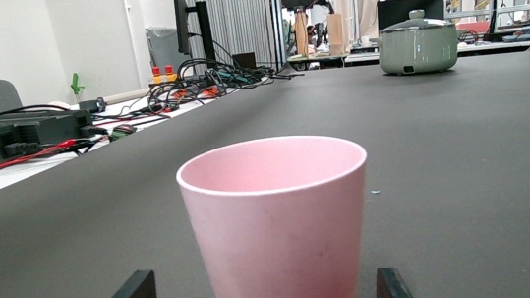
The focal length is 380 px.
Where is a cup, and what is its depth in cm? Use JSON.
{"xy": [273, 204], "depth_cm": 12.2}
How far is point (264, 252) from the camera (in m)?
0.129
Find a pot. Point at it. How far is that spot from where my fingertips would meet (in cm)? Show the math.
Where the fingertips would meet: pixel (269, 295), depth ~ 16.4 cm
Pot: pixel (418, 44), depth ~ 114.0 cm
Ahead = object depth - fingertip depth = 114.0 - 16.4 = 97.6 cm
Right of the fingertips ~ 38.6 cm
Down from the fingertips ~ -38.3 cm
Straight-line distance = sqrt(ahead**2 + right**2 + down**2) = sqrt(97.6**2 + 38.6**2 + (-38.3)**2) = 111.7 cm
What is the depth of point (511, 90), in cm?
72.8
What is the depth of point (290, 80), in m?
1.477
